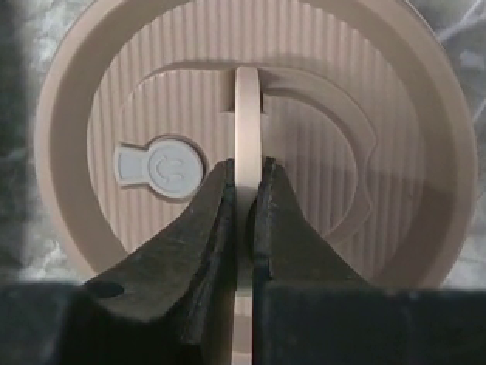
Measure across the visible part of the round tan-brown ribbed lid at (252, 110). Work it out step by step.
Physical span ≈ 11.0 cm
Edge pixels: (40, 101), (471, 120)
Apparent span = √((471 - 40)² + (120 - 101)²) = 431 px
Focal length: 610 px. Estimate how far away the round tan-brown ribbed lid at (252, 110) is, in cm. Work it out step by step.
Depth = focal length · physical span / apparent span = 610 · 11.0 / 431 = 15.6 cm
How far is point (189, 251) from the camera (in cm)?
9.0
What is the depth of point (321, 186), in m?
0.158
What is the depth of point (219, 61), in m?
0.158
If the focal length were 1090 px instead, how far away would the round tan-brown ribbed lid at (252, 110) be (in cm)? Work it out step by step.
Depth = focal length · physical span / apparent span = 1090 · 11.0 / 431 = 27.8 cm
